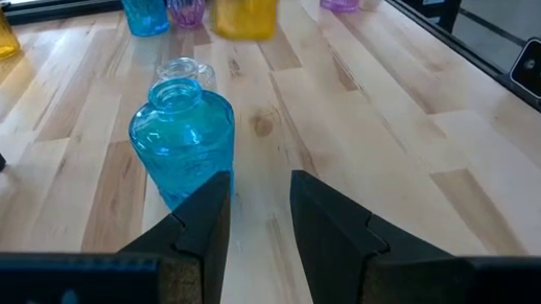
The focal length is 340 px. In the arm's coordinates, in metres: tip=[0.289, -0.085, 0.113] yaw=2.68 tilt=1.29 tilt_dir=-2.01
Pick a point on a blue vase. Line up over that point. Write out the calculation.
Blue vase: pixel (182, 141)
Where the gripper would land: below the image
Gap right in the image ≈ -0.046 m
Gap up in the image ≈ 0.083 m
Image right, in the arm's axes = (cos(yaw), sin(yaw)) = (cos(2.68), sin(2.68)) = (-0.895, 0.445)
Image up, in the arm's axes = (-sin(yaw), cos(yaw)) = (-0.445, -0.895)
Move = gap right × image right + gap up × image up = -0.046 × (-0.895, 0.445) + 0.083 × (-0.445, -0.895) = (0.004, -0.095) m
Goal = tip + move = (0.289, -0.085) + (0.004, -0.095) = (0.293, -0.180) m
Distance to move = √(0.004² + (-0.095)²) = 0.095 m
Lined up before the move (within 0.02 m)? 0.095 ≥ 0.02, so no
